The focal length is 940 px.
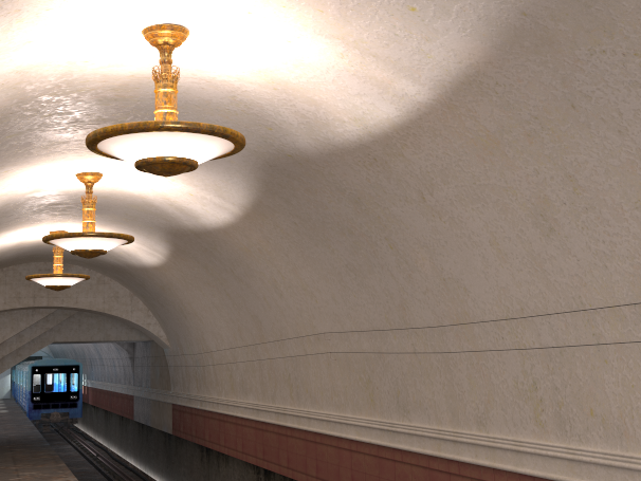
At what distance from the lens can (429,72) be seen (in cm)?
578

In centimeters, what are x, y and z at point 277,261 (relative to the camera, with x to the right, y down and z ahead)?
(-51, 25, 1112)

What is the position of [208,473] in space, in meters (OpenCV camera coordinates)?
(-2.11, 4.38, 17.80)

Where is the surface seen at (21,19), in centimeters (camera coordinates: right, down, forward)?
(-169, -125, 522)

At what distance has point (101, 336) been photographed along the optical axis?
72.4 feet

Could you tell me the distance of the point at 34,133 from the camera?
8.13m

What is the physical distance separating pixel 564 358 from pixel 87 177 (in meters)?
5.91

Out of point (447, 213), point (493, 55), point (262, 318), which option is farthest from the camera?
point (262, 318)

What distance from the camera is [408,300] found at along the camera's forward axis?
8.63 metres

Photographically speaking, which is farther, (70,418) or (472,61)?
(70,418)

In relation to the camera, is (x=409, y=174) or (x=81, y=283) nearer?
(x=409, y=174)

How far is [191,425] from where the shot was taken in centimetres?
1883

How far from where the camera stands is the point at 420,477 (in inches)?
354

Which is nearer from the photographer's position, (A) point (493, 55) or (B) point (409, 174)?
(A) point (493, 55)

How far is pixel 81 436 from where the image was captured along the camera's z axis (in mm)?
38241

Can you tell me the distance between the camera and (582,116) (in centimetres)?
524

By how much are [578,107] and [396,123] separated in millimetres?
1681

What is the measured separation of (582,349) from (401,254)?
222 cm

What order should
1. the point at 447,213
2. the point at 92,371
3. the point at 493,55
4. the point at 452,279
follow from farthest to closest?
1. the point at 92,371
2. the point at 452,279
3. the point at 447,213
4. the point at 493,55

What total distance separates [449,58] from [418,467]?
4780 mm

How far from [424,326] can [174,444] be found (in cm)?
1379

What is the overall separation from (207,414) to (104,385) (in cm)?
1625

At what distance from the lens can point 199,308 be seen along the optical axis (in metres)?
16.0
